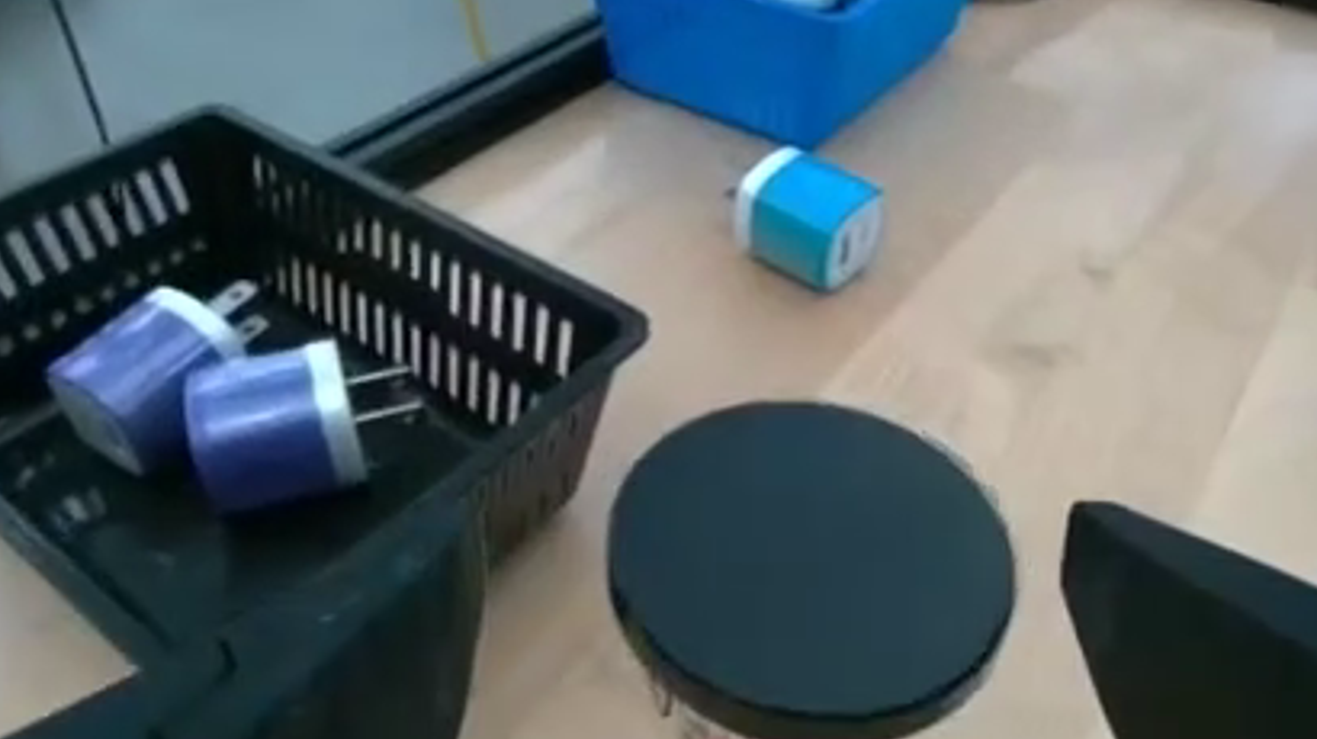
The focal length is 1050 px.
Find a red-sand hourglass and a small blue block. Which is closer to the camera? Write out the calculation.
Red-sand hourglass: at (811, 563), depth ≈ 11.2 cm
Small blue block: at (811, 216), depth ≈ 29.7 cm
Compare the depths: 11.2 < 29.7
Answer: red-sand hourglass
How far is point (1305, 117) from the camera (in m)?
0.399
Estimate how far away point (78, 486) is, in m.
0.244
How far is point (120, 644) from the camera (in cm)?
16.2
